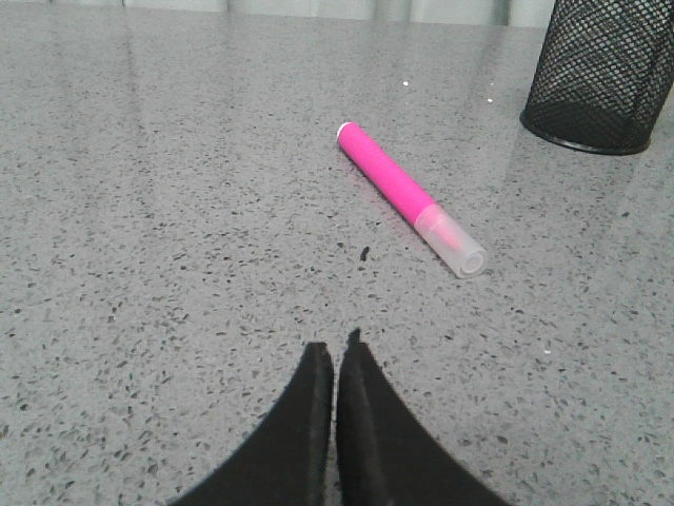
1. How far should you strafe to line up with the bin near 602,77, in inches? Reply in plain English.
Lining my fingers up with the bin near 602,77 takes a sideways move of 6.2 in right.
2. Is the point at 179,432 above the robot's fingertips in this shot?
No.
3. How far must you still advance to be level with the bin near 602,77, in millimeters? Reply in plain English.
Looking down the gripper's axis, the fingertips are behind the bin near 602,77 by 218 mm.
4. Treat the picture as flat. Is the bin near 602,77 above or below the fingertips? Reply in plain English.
The bin near 602,77 appears above the fingertips in the picture.
